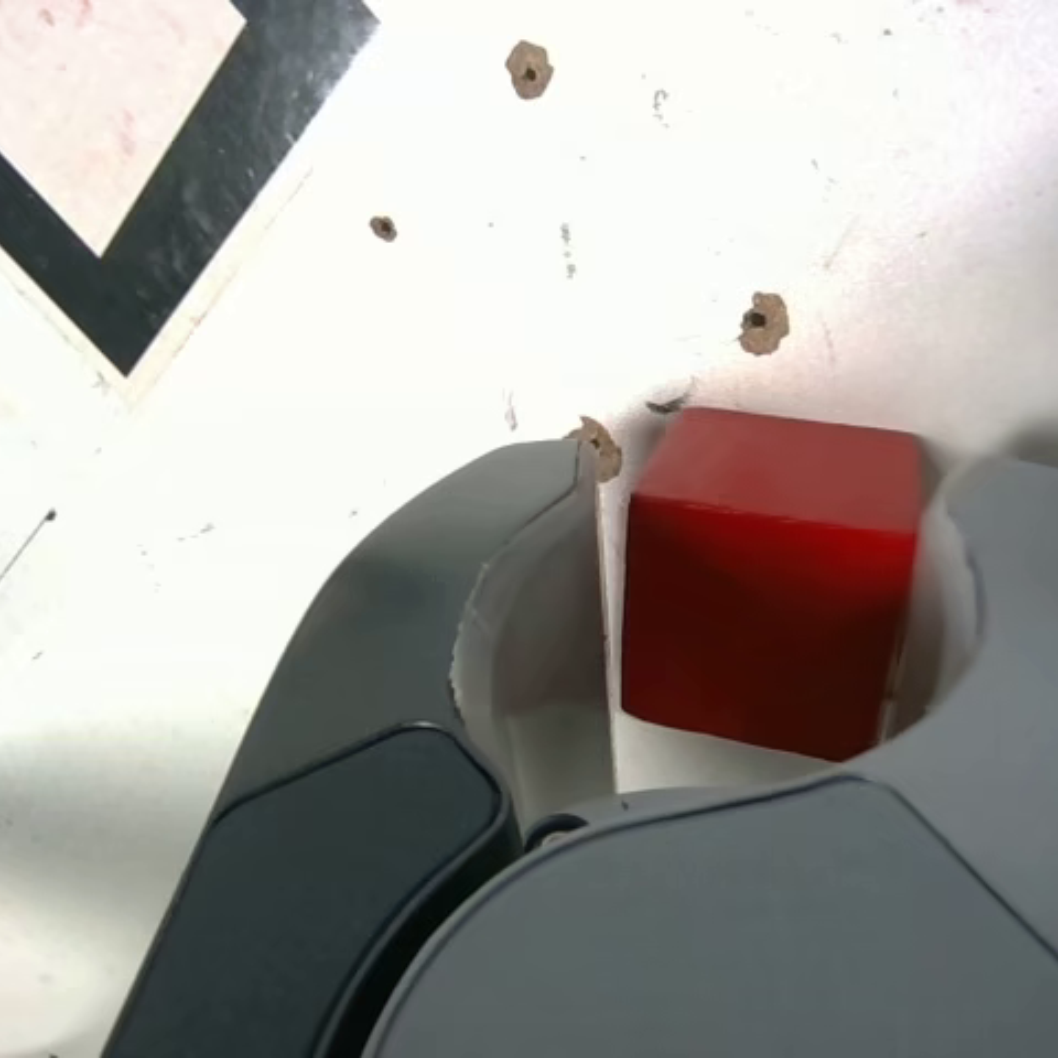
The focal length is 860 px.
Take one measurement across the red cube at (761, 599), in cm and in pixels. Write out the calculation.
Real size ≈ 5.3 cm
Endpoints: (738, 740), (791, 420)
Size in the image = √((791 − 738)² + (740 − 420)²) = 324 px
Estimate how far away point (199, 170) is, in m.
0.16
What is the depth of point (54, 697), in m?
0.25
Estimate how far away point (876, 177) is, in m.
0.13
